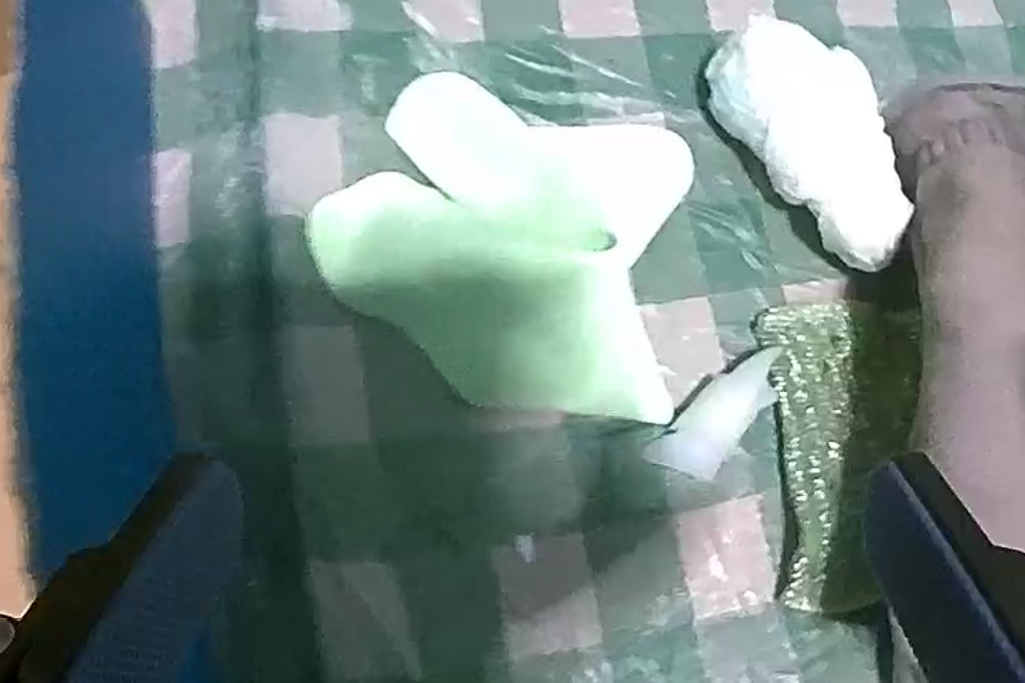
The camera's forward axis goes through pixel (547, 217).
[request] Tell me the x, y and z of the small white scrap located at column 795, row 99 as seen from the camera, in cm, with x forward, y right, z up.
[reply] (27.9, 8.5, 4.3)
